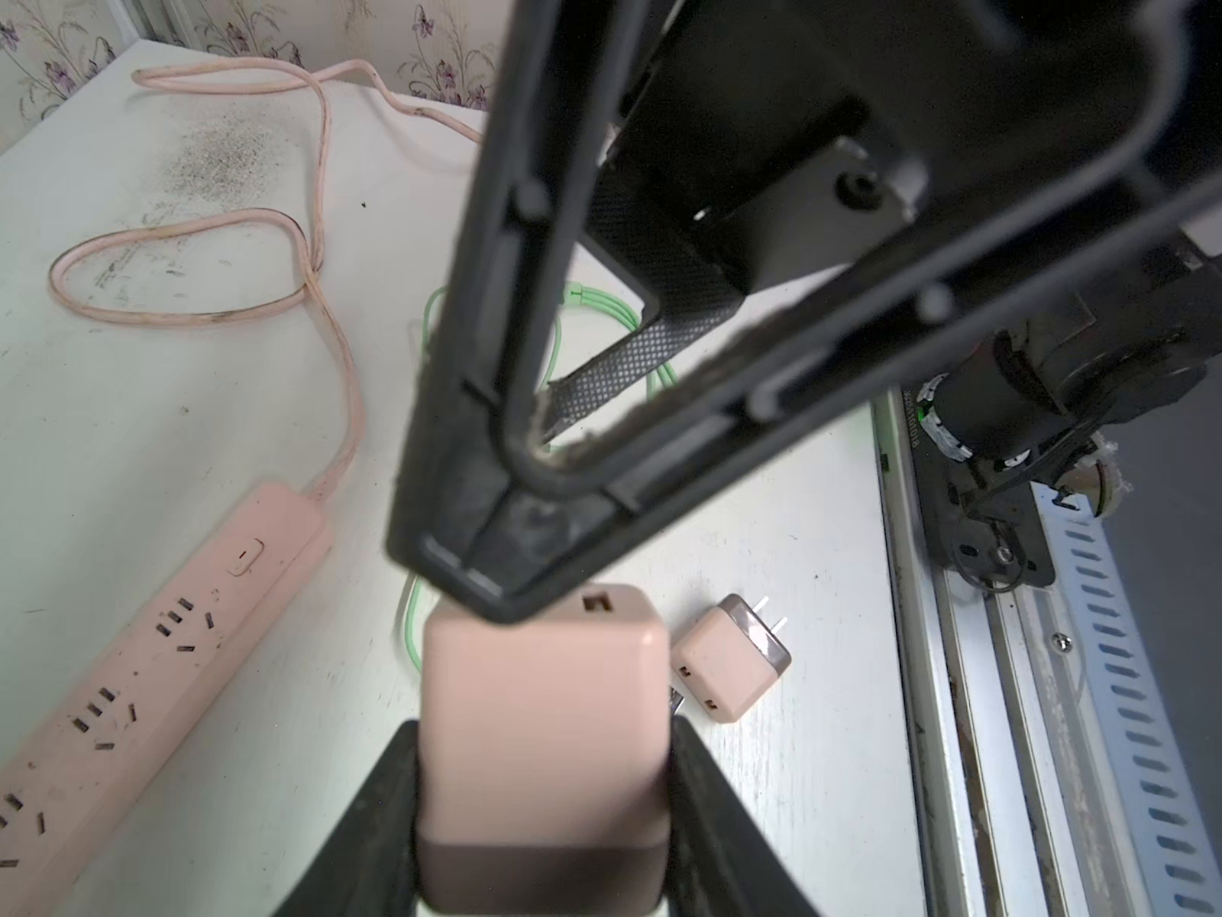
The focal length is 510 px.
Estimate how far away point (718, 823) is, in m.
0.07
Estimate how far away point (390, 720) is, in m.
0.25
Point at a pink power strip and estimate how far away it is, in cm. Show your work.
Location: (140, 675)
Edge pixels: (84, 681), (170, 755)
Span in the image = √((170 − 84)² + (755 − 681)²) = 113 px
True span ≈ 4.8 cm
Depth = focal length × true span ÷ span in the image = 510 × 4.8 ÷ 113 = 21.7 cm
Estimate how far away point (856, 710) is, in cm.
27.1
